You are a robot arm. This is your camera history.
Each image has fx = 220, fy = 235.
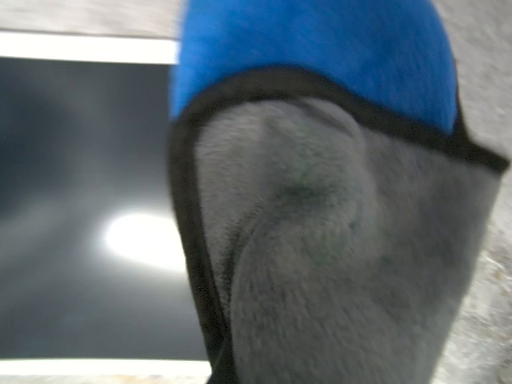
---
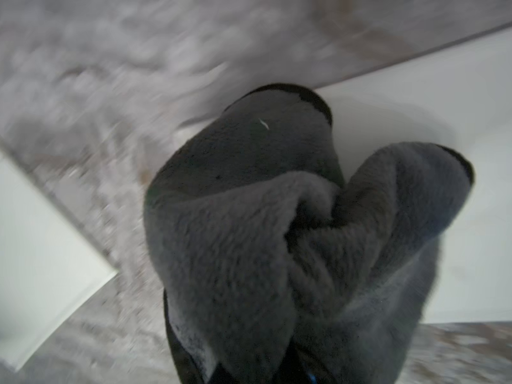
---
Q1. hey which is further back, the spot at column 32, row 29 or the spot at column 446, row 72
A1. spot at column 32, row 29

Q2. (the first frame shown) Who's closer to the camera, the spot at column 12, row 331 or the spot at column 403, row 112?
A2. spot at column 403, row 112

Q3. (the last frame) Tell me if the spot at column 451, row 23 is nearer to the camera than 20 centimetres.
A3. Yes

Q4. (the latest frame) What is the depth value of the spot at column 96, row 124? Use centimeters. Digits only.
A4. 15.8

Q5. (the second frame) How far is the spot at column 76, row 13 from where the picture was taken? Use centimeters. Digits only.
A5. 13.9

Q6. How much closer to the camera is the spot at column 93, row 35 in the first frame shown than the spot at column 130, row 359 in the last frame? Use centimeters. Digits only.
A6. 13.4

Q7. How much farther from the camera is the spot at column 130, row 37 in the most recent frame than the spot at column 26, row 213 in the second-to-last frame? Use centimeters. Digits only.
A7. 3.2

